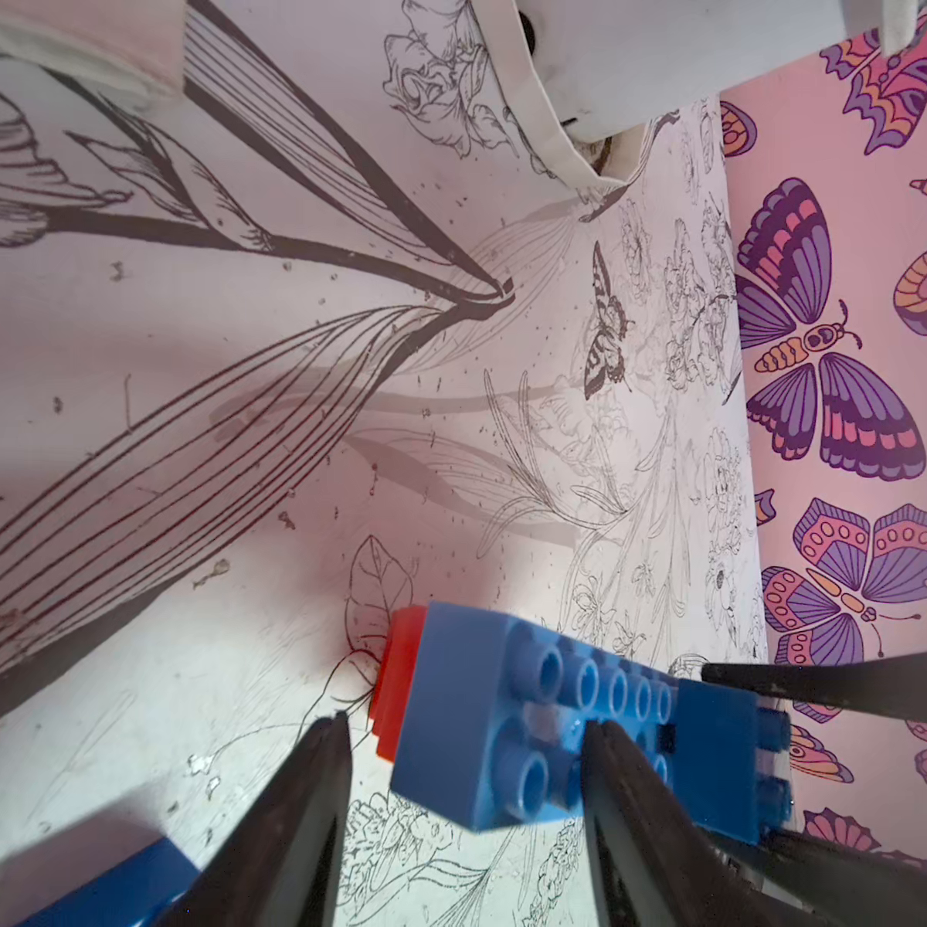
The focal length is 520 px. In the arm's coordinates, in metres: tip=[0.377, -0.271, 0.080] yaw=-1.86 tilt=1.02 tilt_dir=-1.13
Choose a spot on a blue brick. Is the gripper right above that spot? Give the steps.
Blue brick: at (738, 803)
Where the gripper would land: (470, 749)
Error right in the image ≈ 0.070 m
Error up in the image ≈ -0.025 m
Image right, in the arm's axes = (cos(yaw), sin(yaw)) = (cos(-1.86), sin(-1.86)) = (-0.285, -0.958)
Image up, in the arm's axes = (-sin(yaw), cos(yaw)) = (0.958, -0.285)
Move = error right × image right + error up × image up = 0.070 × (-0.285, -0.958) + (-0.025) × (0.958, -0.285) = (-0.044, -0.060) m
Target = tip + move = (0.377, -0.271) + (-0.044, -0.060) = (0.333, -0.331) m
Length of the move = √((-0.044)² + (-0.060)²) = 0.074 m
Lined up (within 0.02 m)? 0.074 ≥ 0.02, so no
